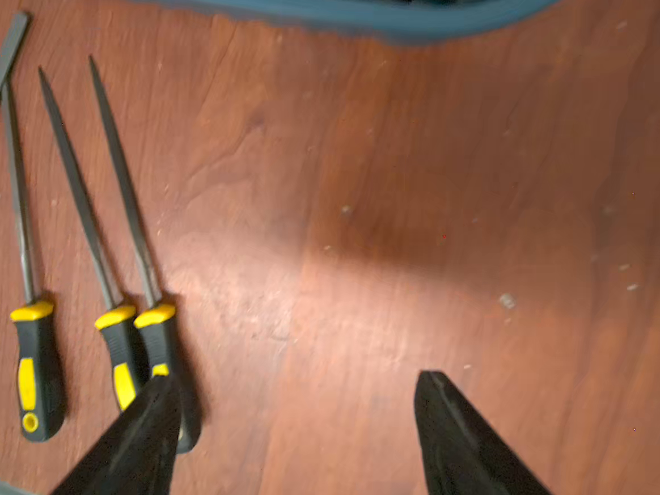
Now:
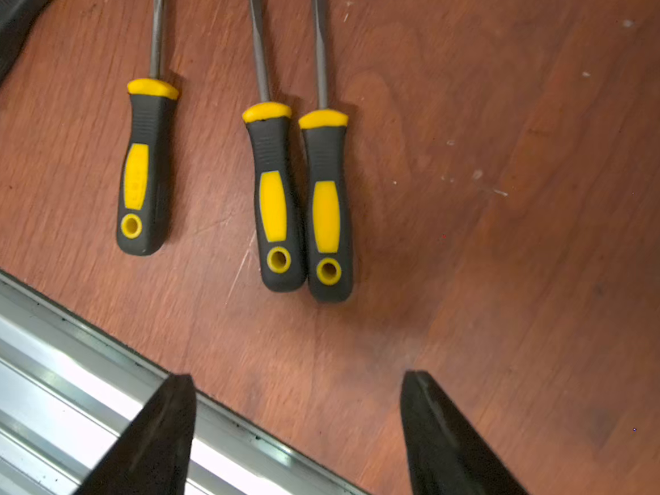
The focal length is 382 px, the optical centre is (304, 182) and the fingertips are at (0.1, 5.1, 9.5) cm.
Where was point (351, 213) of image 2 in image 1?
[193, 374]
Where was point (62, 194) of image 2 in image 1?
out of view
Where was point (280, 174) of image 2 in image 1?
[128, 364]
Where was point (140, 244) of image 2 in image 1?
[39, 434]
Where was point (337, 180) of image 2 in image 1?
[168, 361]
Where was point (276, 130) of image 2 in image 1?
[120, 330]
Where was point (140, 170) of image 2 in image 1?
[29, 379]
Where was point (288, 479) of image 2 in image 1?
out of view
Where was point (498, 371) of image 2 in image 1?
[323, 471]
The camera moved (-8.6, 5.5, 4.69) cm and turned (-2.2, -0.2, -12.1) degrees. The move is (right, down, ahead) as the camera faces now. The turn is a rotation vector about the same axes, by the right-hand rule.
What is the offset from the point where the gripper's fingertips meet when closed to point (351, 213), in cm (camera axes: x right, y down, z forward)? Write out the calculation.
In image 1: (193, 374)
Lens distortion: small
Corrected for the turn = (193, 374) rotated by (2.2, 0.2, 12.1) degrees = (161, 329)
Disparity in x = 161 − 351 = -190 px
Pixels from centre = 161 − 304 = -143 px
Depth = (focal length × move right − pixels from centre × move ahead) ÷ disparity = (382 × (-8.6) − (-143) × 4.69) ÷ (-190) = (-3285.2 − (-670.67)) ÷ (-190) = -2614.53 ÷ (-190) = 13.8 cm
Right of the camera = (x − centre x) × depth ÷ focal length = (351 − 304) × 13.8 ÷ 382 = 1.7 cm
Down from the camera = (y − centre y) × depth ÷ focal length = (213 − 182) × 13.8 ÷ 382 = 1.1 cm
Offset = (right, down, depth) − fingertips = (1.7, 1.1, 13.8) − (0.1, 5.1, 9.5) = (1.6, -4.0, 4.3) cm
Would closing now pinch that exact spot? no
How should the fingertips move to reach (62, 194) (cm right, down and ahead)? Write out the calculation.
In image 1: out of view, so can't triangulate
Depth ≈ 16.0 cm
Right of the camera = (x − centre x) × depth ÷ focal length = (62 − 304) × 16.0 ÷ 382 = -10.1 cm
Down from the camera = (y − centre y) × depth ÷ focal length = (194 − 182) × 16.0 ÷ 382 = 0.5 cm
Offset = (right, down, depth) − fingertips = (-10.1, 0.5, 16.0) − (0.1, 5.1, 9.5) = (-10.2, -4.6, 6.5) cm
Would closing now pinch that exact spot? no
